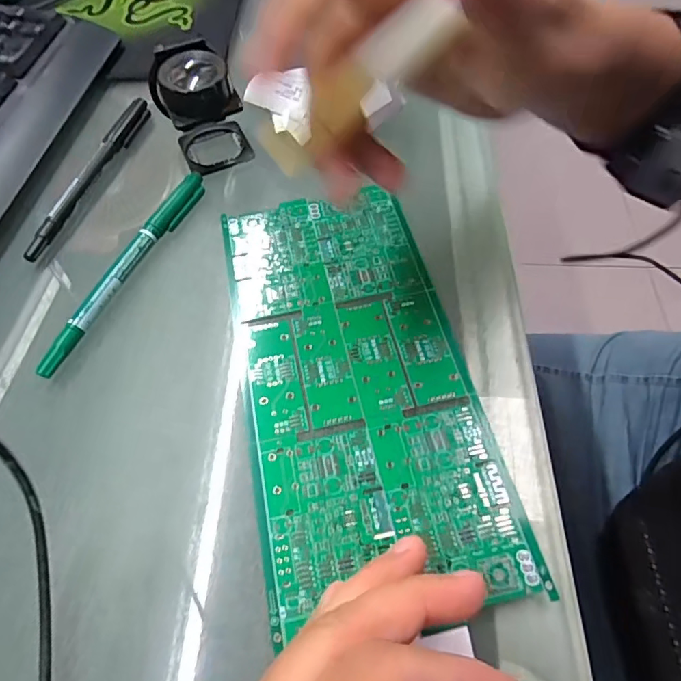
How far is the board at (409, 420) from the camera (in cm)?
22.8
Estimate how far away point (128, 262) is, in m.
0.255
